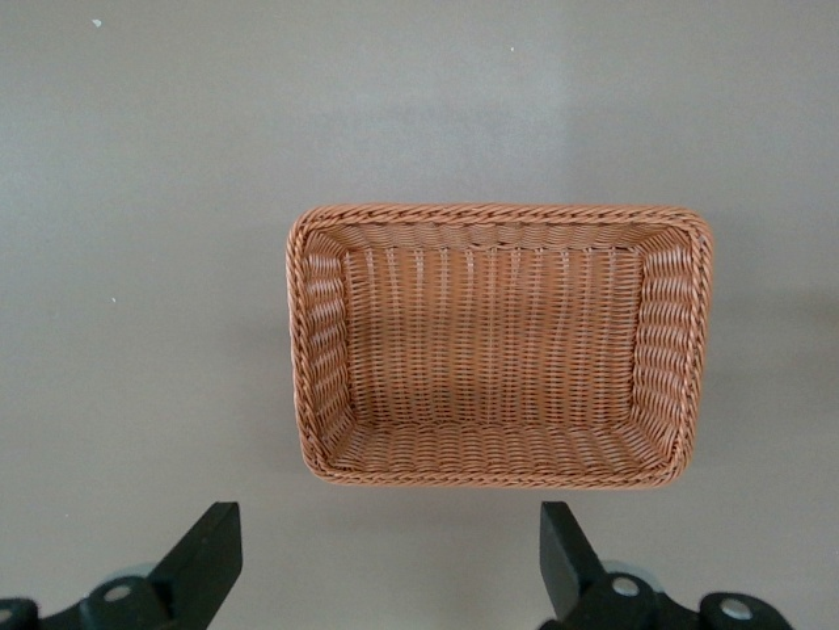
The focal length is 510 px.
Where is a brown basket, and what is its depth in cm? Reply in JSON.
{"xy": [481, 344], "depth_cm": 47.9}
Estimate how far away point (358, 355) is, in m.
0.485
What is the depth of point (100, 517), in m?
0.535
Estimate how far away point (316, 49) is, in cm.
43.9
